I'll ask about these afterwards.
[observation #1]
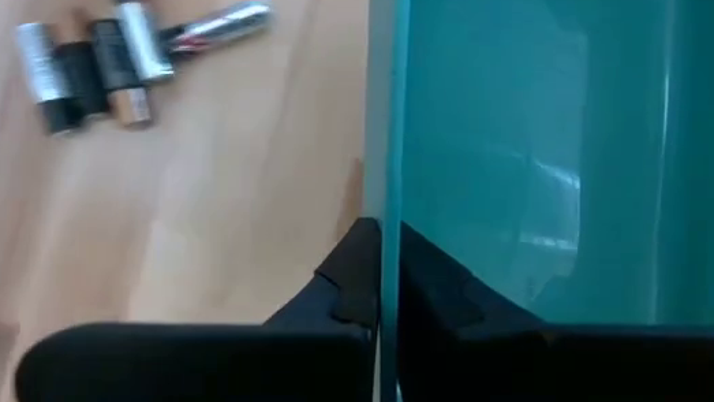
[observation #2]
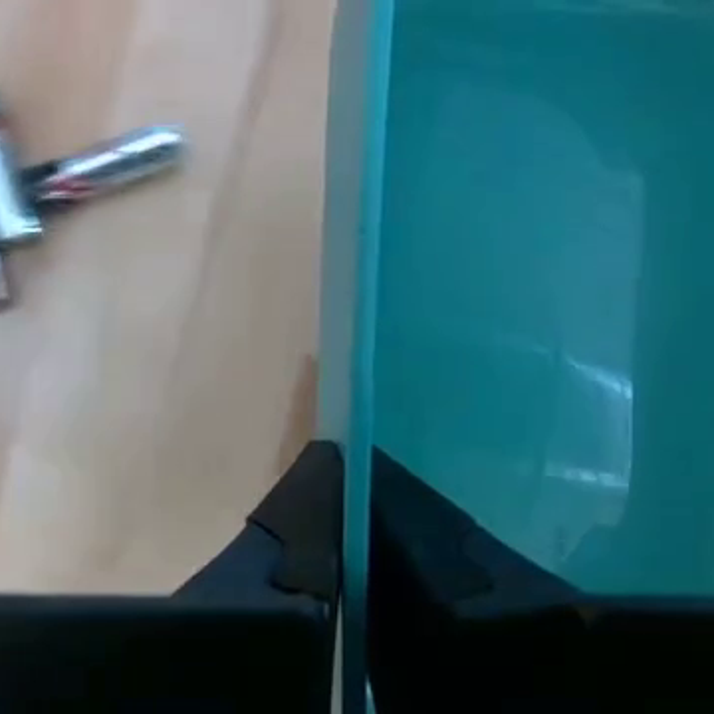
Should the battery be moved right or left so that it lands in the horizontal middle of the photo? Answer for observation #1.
right
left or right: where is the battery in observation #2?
left
